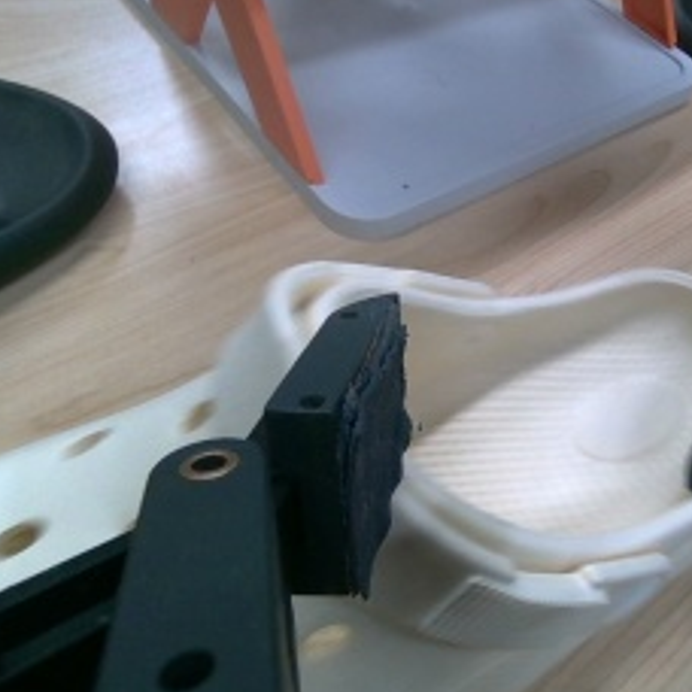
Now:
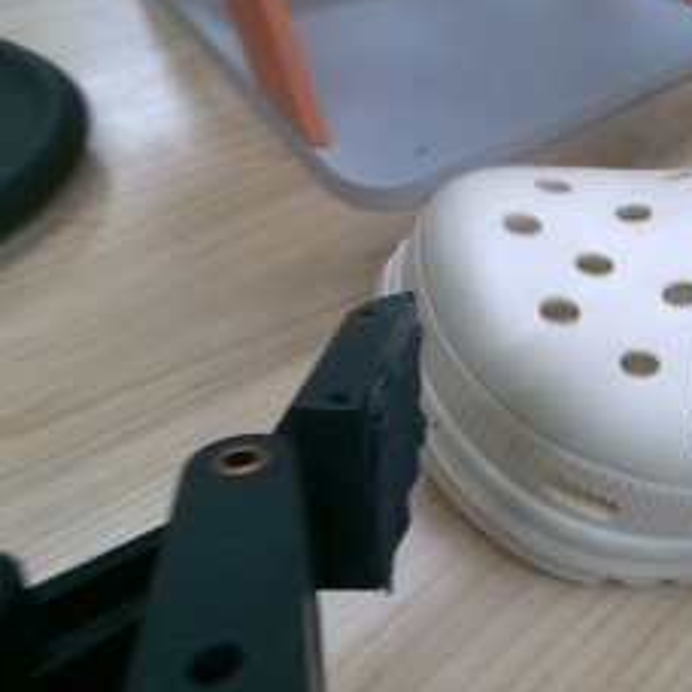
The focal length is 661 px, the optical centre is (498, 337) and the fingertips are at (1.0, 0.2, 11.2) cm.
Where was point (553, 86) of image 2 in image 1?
[530, 127]
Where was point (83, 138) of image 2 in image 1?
[113, 176]
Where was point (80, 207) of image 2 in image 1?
[107, 236]
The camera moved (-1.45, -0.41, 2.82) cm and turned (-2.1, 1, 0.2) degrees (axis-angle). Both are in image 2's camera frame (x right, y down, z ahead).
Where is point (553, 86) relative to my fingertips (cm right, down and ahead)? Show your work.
Same point in image 1: (530, 127)
Lens distortion: small
With the camera's turn undone = (530, 127) rotated by (2.1, -1, -0.2) degrees = (518, 100)
Parallax in x = 518 - 553 = -35 px
Pixels from centre = 518 - 498 = 20 px
Depth = (focal length · move right - pixels from centre · move ahead) / parallax = (661 · (-1.45) - 20 · 2.82) / (-35) = (-958.45 - 56.4) / (-35) = -1014.85 / (-35) = 29.0 cm
Right of the camera = (x - centre x) · depth / focal length = (553 - 498) · 29.0 / 661 = 2.4 cm
Down from the camera = (y - centre y) · depth / focal length = (86 - 337) · 29.0 / 661 = -11.0 cm
From the fingertips = (right, down, depth) - fingertips = (2.4, -11.0, 29.0) - (1.0, 0.2, 11.2) = (1.4, -11.2, 17.8) cm
Would closing now pinch that exact spot? no
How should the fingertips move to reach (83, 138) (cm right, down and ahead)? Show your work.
Same point in image 1: (113, 176)
Lens distortion: small
With the camera's turn undone = (113, 176) rotated by (2.1, -1, -0.2) degrees = (93, 150)
Parallax in y = 150 - 138 = 12 px
Pixels from centre = 150 - 337 = -187 px
Depth = (focal length · move down - pixels from centre · move ahead) / parallax = (661 · (-0.41) - (-187) · 2.82) / 12 = (-271.01 - (-527.34)) / 12 = 256.33 / 12 = 21.4 cm
Right of the camera ≈ -13.6 cm
Down from the camera ≈ -6.5 cm
From the fingertips = (right, down, depth) - fingertips = (-13.6, -6.5, 21.4) - (1.0, 0.2, 11.2) = (-14.6, -6.7, 10.2) cm
Would closing now pinch that exact spot? no
